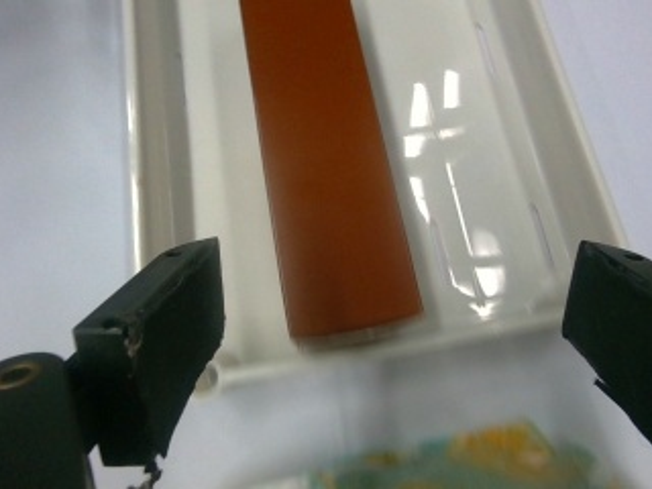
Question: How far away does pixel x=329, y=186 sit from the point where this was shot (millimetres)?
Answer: The camera is 169 millimetres from pixel x=329, y=186.

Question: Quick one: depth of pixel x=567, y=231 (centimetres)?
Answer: Looks like 21.5 centimetres.

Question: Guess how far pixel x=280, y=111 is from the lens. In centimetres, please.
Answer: About 17.7 centimetres.

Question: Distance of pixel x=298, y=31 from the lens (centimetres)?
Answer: The camera is 18.8 centimetres from pixel x=298, y=31.

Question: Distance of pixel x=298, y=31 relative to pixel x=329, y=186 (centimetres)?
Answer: Straight line: 7.2 centimetres.

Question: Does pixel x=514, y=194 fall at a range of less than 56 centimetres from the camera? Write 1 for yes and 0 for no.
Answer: 1

